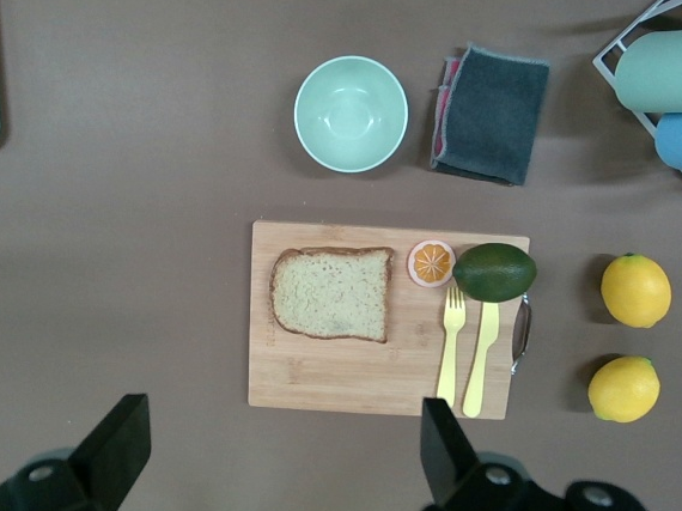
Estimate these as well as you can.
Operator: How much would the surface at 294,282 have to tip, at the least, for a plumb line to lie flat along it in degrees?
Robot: 89°
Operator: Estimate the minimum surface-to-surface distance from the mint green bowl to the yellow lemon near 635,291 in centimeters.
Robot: 28.9cm
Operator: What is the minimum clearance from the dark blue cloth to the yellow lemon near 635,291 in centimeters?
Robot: 14.2cm
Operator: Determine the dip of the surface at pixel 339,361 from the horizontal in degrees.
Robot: 1°
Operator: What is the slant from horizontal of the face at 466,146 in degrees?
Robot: 28°
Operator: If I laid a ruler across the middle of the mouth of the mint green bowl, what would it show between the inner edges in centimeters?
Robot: 11.0cm
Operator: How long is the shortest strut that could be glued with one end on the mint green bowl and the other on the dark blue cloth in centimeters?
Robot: 3.5cm
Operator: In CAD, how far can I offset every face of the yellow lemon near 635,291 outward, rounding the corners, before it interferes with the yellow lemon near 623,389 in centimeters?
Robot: 4.2cm
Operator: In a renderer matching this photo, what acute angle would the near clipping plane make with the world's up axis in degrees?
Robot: 78°
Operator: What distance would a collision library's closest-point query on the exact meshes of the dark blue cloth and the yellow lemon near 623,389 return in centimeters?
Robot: 24.6cm
